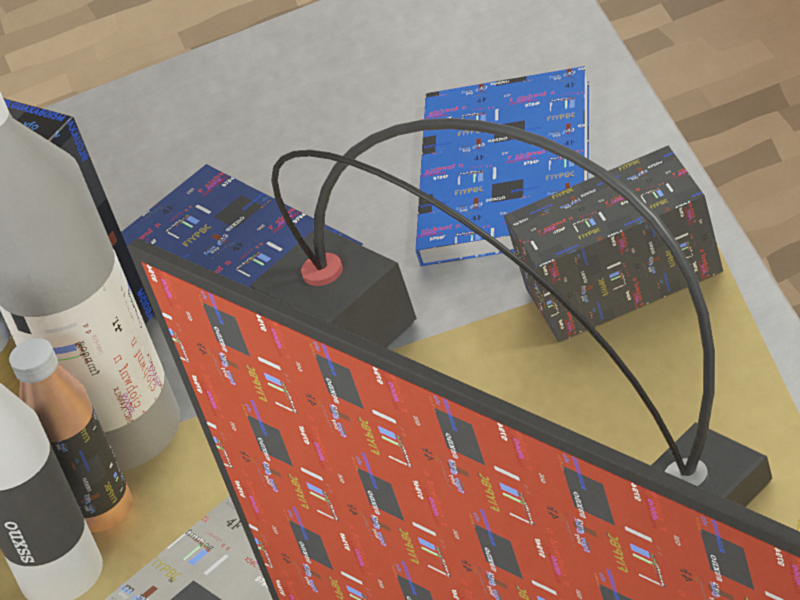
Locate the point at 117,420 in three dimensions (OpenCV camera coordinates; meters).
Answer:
(-0.199, 0.085, 2.198)

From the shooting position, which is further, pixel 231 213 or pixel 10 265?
pixel 231 213

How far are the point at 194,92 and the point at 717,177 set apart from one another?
1080 mm

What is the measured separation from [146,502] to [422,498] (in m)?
0.557

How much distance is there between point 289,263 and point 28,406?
26.3 centimetres

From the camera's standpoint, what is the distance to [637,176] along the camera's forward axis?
2.210 meters

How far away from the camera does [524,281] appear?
2253 mm

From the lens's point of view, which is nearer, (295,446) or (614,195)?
(295,446)

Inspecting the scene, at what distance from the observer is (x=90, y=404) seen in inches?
84.34

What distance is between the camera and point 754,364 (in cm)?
214.7

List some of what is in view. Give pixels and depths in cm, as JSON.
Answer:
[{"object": "book", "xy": [495, 162], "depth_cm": 235.5}]

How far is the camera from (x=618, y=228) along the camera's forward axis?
2173 mm

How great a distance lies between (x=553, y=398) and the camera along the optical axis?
2172 mm

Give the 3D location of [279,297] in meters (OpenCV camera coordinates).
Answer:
(-0.086, -0.002, 2.234)

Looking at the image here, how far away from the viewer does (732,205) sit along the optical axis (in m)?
3.451

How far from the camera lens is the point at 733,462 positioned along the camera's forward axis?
6.716ft

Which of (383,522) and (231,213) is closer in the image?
(383,522)

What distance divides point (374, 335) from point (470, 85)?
28.2 cm
